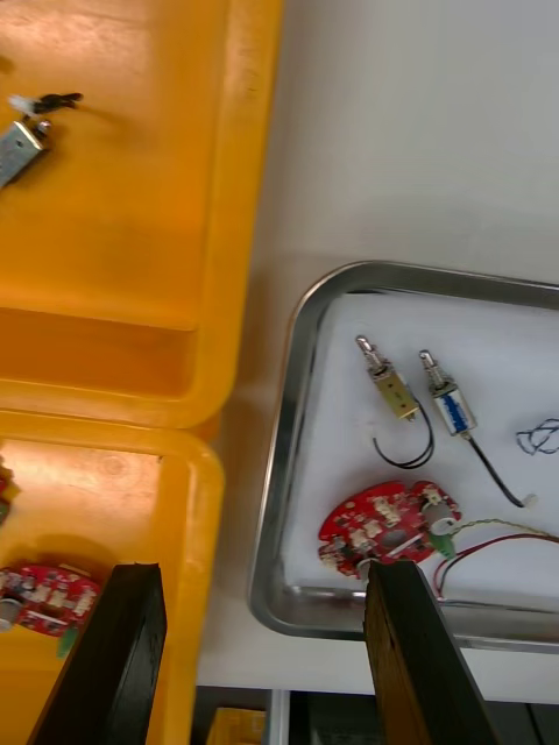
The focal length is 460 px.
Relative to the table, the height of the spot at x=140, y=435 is 6.8 cm.
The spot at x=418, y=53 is 0.0 cm above the table.
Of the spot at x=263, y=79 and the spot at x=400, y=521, the spot at x=400, y=521 is lower.
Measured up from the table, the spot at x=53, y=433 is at 6.9 cm.
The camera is 23.6 cm above the table.
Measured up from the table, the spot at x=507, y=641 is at 2.7 cm.
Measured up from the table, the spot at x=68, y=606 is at 1.9 cm.
